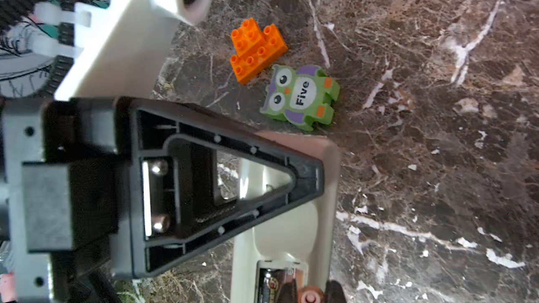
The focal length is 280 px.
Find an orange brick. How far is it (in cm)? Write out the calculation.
Location: (259, 47)
Endpoints: (231, 63), (276, 27)
Size in pixels = sqrt((276 - 231)^2 + (63 - 27)^2) = 58 px
Real size: about 6.1 cm
Distance from the camera = focal length * real size / size in pixels = 280 * 6.1 / 58 = 29.4 cm
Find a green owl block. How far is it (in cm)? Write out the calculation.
Location: (300, 92)
Endpoints: (293, 124), (309, 65)
Size in pixels = sqrt((309 - 293)^2 + (124 - 65)^2) = 61 px
Real size: about 5.3 cm
Distance from the camera = focal length * real size / size in pixels = 280 * 5.3 / 61 = 24.3 cm
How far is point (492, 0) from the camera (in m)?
0.22
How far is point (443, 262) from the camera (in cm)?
20.0
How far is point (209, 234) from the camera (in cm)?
11.8
